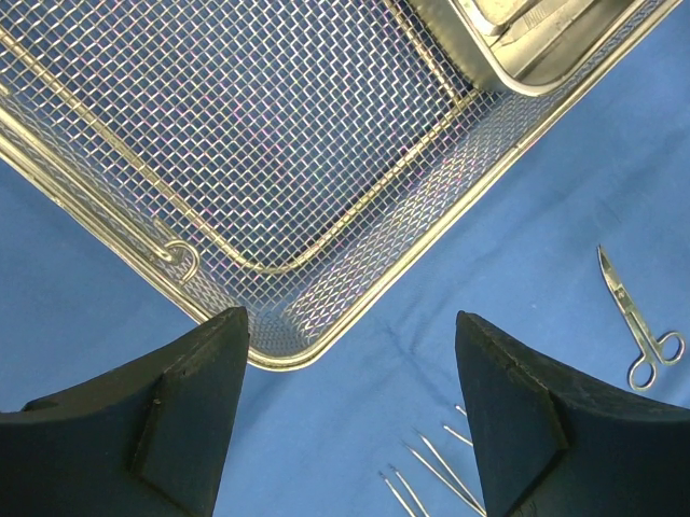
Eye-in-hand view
what's the real distance the basket at pixel (x=257, y=162) to the laid-out scissors at pixel (x=639, y=323)
[cm] Answer in JSON. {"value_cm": 30.3}
what's the real distance the spot at pixel (x=180, y=138) to the spot at pixel (x=568, y=291)
[cm] Answer in JSON. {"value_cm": 26.8}
what's the real distance the spot at pixel (x=270, y=295) to the spot at pixel (x=323, y=217)
[cm] Answer in JSON. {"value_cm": 5.4}
what's the real distance the spot at pixel (x=136, y=243) to the spot at pixel (x=465, y=349)
[cm] Answer in JSON. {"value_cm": 13.1}
Find the distance between the basket at pixel (x=257, y=162) and the camera. [cm] Answer in JSON. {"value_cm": 25.1}
